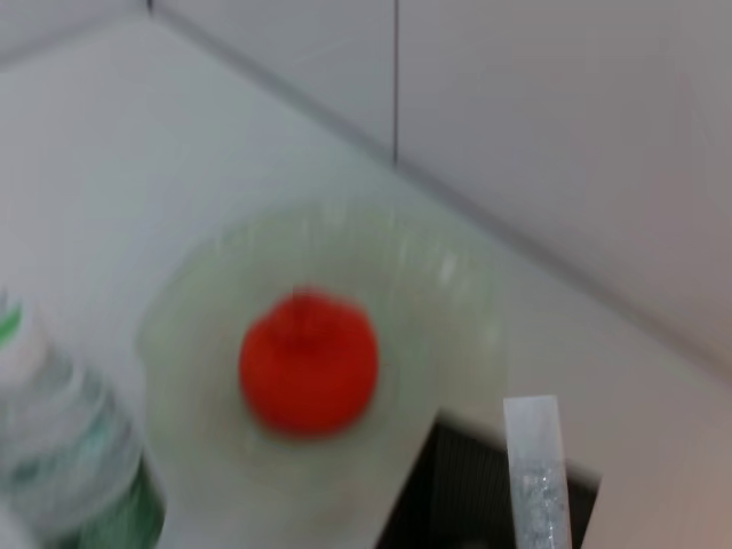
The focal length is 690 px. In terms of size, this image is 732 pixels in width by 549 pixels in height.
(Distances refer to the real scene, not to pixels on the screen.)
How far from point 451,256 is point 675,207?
140 millimetres

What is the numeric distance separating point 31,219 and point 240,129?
0.197m

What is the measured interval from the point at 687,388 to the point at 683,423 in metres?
0.028

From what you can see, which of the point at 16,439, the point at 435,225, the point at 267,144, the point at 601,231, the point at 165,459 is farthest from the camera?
the point at 267,144

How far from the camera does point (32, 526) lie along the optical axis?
0.987 feet

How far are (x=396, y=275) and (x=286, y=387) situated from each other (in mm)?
123

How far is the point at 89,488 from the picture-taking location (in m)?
0.299

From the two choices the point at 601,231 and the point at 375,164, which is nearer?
the point at 601,231

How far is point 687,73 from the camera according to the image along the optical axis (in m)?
0.370

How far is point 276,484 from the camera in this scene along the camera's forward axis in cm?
40.5

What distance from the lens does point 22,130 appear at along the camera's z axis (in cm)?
65.9

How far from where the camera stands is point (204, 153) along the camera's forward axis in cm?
63.0

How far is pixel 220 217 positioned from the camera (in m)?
0.570

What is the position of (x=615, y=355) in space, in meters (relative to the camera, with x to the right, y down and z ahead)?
(0.162, 0.053, 0.465)

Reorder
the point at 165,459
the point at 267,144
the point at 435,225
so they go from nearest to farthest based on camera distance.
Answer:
1. the point at 165,459
2. the point at 435,225
3. the point at 267,144

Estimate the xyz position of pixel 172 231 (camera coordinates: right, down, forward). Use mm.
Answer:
(-162, -36, 559)

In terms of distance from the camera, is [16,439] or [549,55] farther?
[549,55]

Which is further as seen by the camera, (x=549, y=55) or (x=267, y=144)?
(x=267, y=144)

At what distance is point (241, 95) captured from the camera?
694 millimetres

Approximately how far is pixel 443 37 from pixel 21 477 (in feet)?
1.223

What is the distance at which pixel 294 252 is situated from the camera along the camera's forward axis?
0.482 m

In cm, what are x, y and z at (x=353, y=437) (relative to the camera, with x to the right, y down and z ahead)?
(-1.2, 9.9, 42.3)

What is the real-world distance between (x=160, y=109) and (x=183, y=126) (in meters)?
0.040
